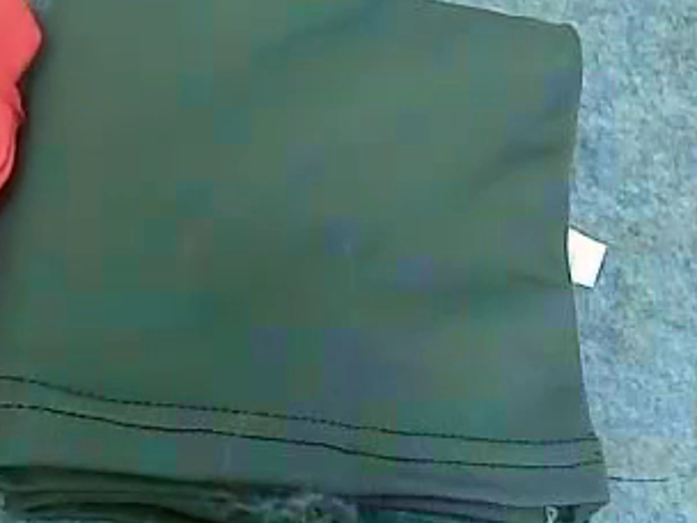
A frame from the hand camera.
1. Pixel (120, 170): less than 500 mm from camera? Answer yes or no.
yes
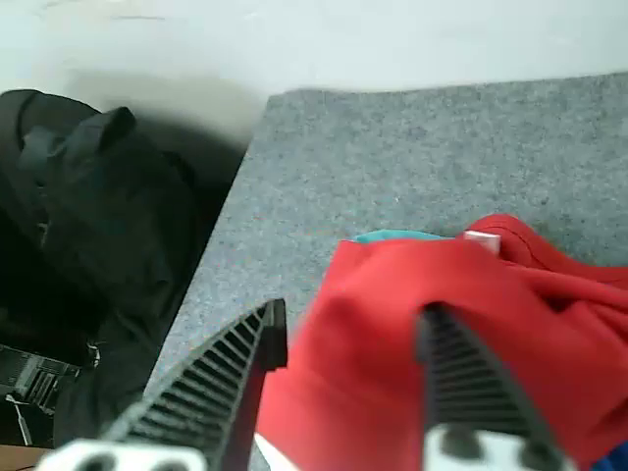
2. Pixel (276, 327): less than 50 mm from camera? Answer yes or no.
no
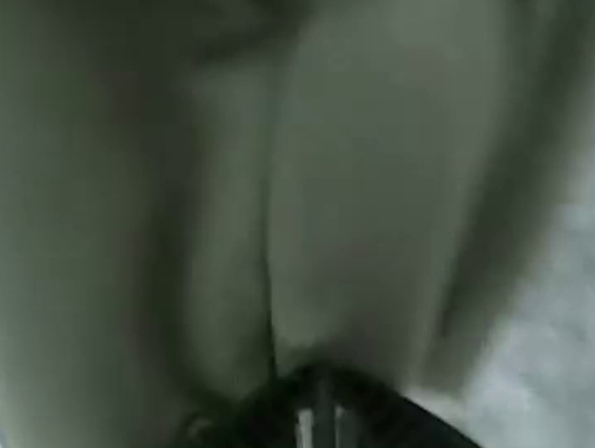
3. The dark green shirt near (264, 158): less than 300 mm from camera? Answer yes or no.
yes
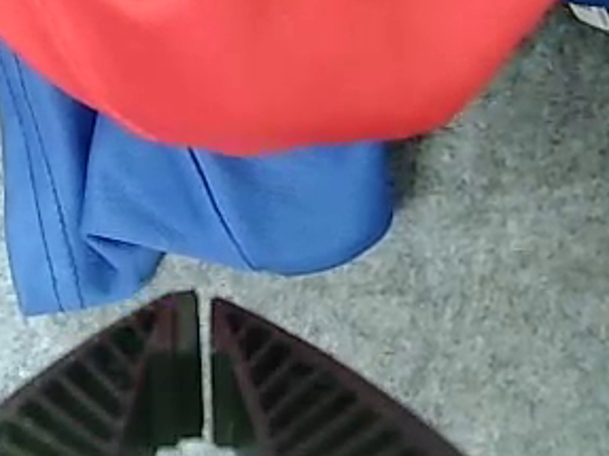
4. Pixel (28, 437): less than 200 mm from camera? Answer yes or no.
yes
